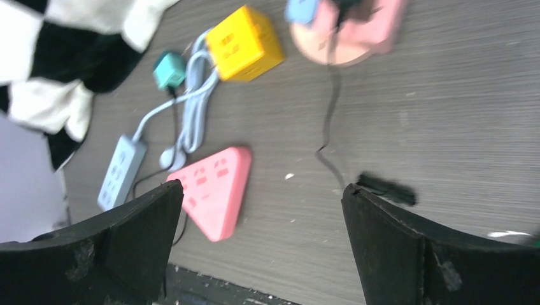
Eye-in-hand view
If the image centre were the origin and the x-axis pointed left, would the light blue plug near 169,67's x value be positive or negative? Positive
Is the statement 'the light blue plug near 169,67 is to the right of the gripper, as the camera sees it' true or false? False
